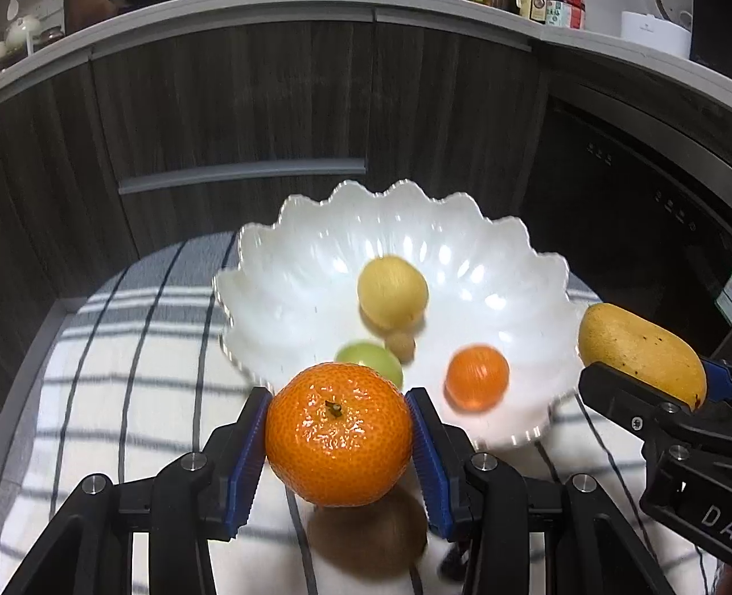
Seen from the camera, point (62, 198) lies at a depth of 608 mm.
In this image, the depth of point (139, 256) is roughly 783 mm.
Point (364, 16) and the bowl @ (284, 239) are 538 mm apart.
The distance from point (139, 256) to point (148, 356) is 692 mm.
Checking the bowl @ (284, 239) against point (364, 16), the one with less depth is the bowl @ (284, 239).
